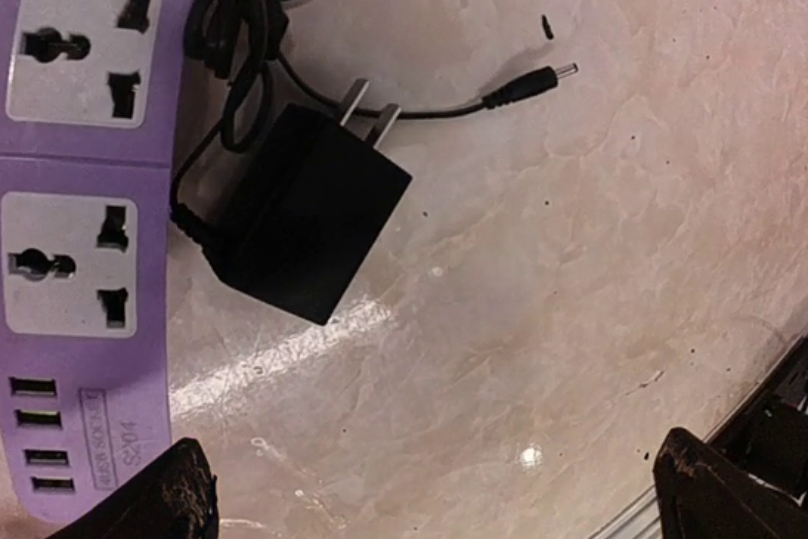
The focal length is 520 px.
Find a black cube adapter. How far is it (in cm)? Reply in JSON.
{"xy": [303, 217], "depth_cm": 12.8}
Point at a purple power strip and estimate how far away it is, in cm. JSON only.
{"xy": [96, 386], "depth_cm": 10.6}
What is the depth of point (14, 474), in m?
0.097
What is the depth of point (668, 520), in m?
0.084
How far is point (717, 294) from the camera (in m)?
0.272
